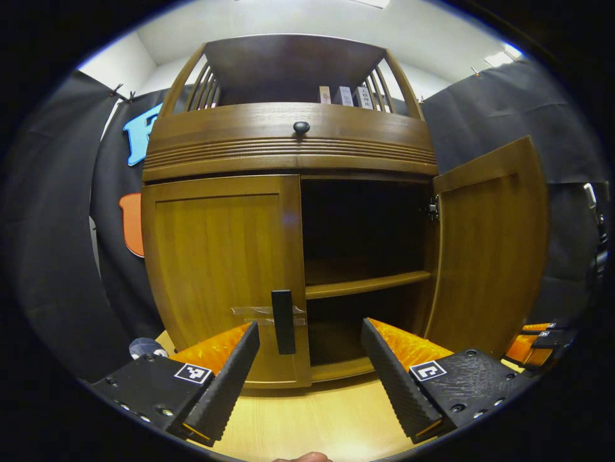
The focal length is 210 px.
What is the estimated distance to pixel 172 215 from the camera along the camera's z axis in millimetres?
260

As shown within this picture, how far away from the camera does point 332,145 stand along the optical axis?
0.302m

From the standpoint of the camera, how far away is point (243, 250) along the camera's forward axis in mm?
295

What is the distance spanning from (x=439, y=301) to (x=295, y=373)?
0.358 metres

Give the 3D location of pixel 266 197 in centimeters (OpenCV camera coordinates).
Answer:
(-5.9, -5.4, 29.1)

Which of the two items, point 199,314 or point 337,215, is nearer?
point 199,314

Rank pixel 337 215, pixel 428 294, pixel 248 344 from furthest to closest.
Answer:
pixel 337 215 > pixel 428 294 > pixel 248 344

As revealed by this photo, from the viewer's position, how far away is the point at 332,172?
0.310 meters

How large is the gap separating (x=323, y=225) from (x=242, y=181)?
1.371 feet

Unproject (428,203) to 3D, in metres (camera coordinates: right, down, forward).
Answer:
(0.241, -0.064, 0.357)

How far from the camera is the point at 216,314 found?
0.298 m

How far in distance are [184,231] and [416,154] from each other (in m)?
0.435

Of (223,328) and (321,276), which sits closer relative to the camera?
(223,328)

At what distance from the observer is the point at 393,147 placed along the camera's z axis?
12.70 inches

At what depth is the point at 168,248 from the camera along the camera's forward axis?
10.46 inches

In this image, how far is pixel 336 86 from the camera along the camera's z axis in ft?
1.909

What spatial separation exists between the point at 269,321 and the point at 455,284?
1.156ft
